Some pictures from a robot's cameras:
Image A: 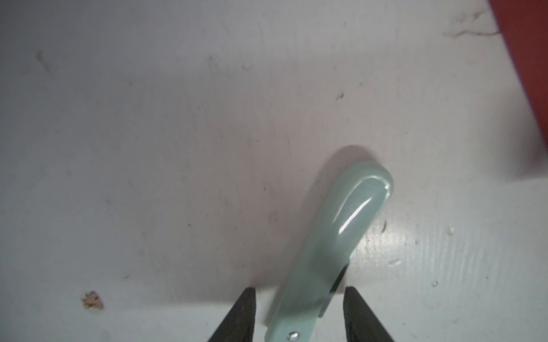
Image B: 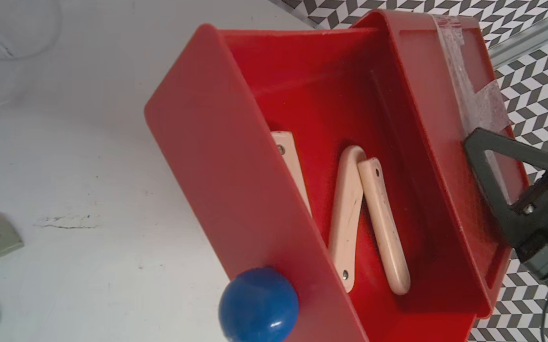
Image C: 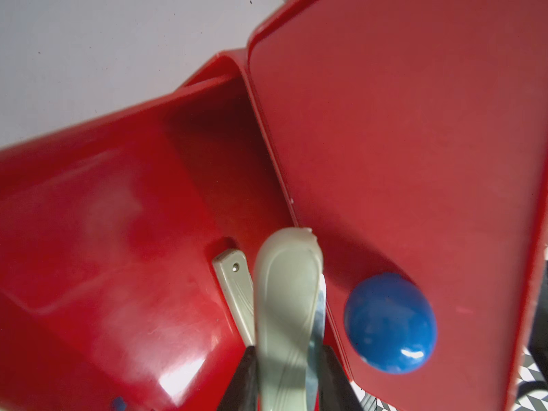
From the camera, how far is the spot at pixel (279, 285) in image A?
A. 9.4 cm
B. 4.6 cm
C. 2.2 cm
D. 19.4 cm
A
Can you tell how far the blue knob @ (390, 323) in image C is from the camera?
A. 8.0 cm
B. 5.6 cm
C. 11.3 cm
A
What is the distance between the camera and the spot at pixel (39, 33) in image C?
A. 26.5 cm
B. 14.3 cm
B
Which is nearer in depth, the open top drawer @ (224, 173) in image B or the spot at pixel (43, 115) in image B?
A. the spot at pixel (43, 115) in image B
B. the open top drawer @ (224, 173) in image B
B
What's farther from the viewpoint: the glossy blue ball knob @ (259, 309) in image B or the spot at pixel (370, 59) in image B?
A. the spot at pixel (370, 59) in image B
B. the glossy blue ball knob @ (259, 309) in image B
A
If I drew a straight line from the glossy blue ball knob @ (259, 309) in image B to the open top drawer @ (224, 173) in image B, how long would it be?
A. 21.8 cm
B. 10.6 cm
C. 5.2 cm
C
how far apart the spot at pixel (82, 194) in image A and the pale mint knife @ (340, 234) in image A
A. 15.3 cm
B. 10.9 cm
B
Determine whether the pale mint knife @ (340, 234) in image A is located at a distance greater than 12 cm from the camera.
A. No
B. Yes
A
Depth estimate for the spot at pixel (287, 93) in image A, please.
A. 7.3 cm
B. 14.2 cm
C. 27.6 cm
A
